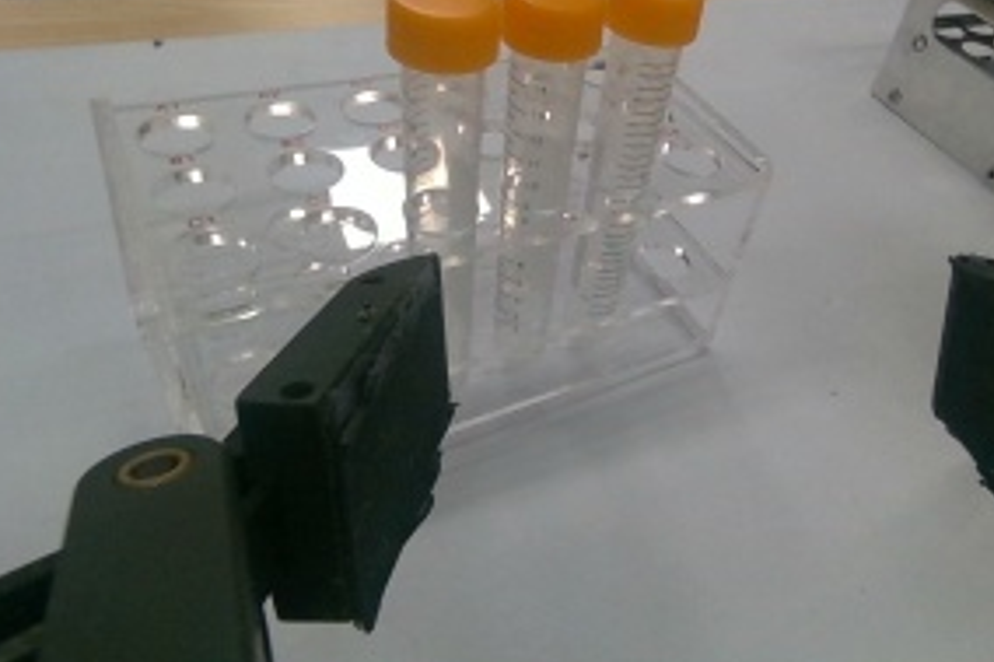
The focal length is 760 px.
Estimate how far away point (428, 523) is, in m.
0.194
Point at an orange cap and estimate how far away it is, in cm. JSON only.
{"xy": [439, 5], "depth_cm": 13.8}
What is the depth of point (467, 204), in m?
0.171
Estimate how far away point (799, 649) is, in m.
0.184
